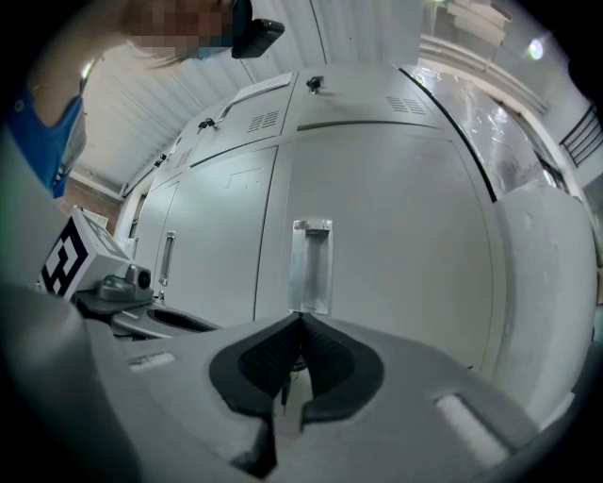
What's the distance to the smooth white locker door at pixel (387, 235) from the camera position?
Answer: 13.5 centimeters
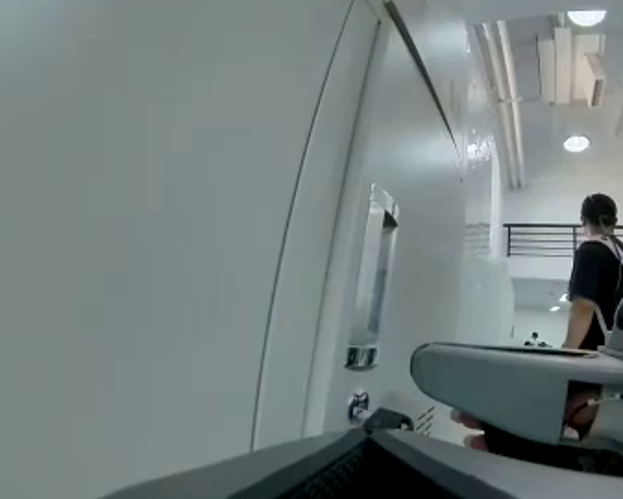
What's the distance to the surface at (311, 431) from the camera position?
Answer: 12.7 centimeters
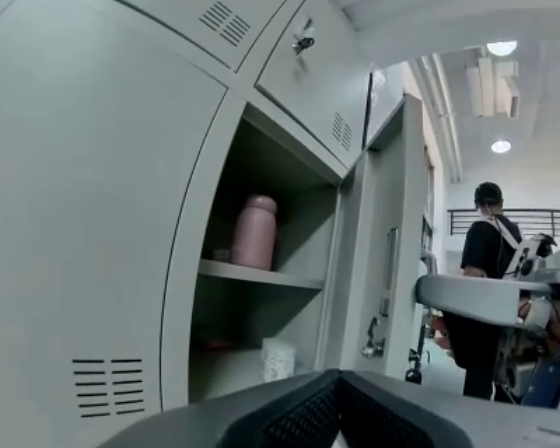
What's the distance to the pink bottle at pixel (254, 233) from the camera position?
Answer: 38.5 centimeters
